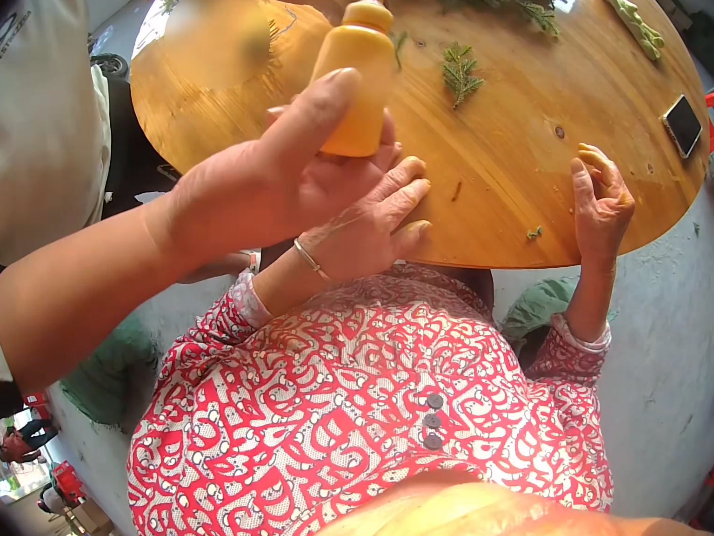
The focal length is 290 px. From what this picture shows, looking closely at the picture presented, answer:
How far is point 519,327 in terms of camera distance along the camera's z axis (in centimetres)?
62.6

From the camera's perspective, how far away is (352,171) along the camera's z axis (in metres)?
0.186

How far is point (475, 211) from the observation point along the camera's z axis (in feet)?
0.865

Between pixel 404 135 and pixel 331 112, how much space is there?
16.6 centimetres

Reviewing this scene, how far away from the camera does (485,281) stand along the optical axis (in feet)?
1.598

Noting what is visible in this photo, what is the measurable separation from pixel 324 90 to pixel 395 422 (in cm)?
20.7

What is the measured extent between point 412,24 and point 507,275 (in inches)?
37.59

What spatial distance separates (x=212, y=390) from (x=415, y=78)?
1.169 ft

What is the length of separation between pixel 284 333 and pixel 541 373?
0.324 m

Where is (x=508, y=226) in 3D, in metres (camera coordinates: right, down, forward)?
(0.152, -0.042, 0.259)

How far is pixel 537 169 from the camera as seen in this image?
250 millimetres

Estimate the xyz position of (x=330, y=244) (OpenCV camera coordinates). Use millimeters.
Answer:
(-23, -20, 248)

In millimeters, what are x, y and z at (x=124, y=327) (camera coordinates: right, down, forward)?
(-1171, 299, 1065)

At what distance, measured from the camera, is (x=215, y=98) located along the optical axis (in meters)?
0.307

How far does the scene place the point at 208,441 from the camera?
141 millimetres

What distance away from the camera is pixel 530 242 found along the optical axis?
255 millimetres

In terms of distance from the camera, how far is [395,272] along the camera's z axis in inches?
19.79
